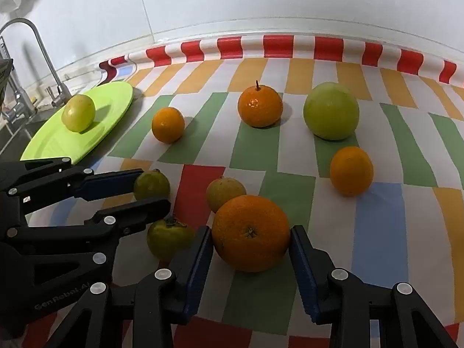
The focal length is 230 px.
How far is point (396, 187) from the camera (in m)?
0.15
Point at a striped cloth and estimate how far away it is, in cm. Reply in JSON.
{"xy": [424, 225], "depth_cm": 12.3}
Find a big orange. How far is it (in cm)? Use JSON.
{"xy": [250, 226], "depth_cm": 10.3}
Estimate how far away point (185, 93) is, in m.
0.27
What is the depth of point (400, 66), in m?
0.27
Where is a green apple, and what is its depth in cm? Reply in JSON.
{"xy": [330, 110], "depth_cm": 16.5}
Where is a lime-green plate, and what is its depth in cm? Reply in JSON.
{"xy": [105, 97], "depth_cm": 29.0}
